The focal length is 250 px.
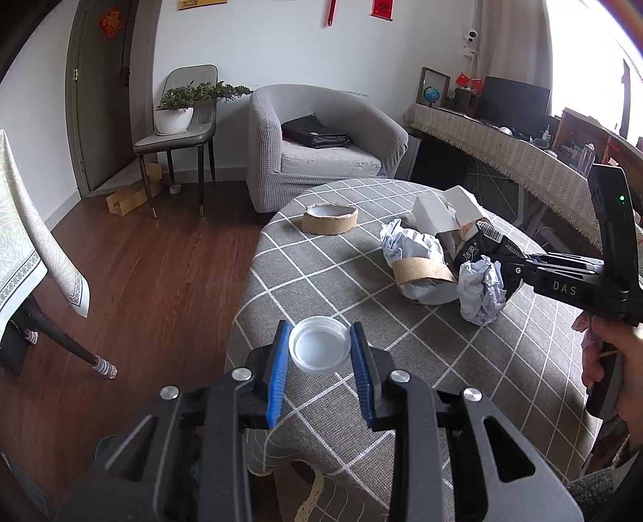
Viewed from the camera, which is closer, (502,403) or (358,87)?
(502,403)

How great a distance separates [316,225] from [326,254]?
34mm

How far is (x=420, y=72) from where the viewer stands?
1.189 metres

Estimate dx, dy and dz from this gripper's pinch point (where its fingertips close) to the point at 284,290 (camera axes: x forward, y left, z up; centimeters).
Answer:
(4.7, 2.5, 1.8)

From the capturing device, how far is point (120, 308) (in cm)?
68.3

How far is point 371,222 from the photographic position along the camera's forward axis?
0.273 meters

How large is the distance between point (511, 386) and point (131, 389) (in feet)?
2.695

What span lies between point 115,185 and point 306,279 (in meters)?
2.206

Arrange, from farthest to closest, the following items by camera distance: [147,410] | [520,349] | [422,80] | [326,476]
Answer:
[422,80], [520,349], [326,476], [147,410]

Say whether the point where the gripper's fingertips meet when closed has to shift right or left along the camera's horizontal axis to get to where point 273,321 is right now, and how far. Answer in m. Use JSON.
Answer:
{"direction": "left", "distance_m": 0.030}

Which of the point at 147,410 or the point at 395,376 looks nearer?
the point at 147,410

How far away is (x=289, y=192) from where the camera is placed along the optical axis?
3.322 ft

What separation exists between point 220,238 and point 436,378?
1.079 metres

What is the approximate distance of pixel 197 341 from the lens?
2.179ft

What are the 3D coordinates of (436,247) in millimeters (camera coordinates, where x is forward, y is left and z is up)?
(190, -97, 16)

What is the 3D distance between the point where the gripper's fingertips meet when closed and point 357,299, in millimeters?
59

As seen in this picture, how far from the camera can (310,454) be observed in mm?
99

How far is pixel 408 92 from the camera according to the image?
1294mm

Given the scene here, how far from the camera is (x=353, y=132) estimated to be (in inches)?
46.29

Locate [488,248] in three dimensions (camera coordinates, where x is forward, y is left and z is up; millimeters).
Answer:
(197, -162, 17)

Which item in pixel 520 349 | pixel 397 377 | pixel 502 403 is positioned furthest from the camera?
pixel 520 349

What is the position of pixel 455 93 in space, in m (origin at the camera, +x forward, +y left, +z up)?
(1.222, -0.959, 1.216)

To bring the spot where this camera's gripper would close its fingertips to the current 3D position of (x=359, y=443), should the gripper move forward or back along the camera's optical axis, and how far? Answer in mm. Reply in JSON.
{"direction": "back", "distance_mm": 28}

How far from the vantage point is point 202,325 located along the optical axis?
0.711 meters

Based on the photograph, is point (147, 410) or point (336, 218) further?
point (336, 218)

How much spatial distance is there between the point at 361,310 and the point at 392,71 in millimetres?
1708

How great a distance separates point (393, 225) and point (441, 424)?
17.6cm
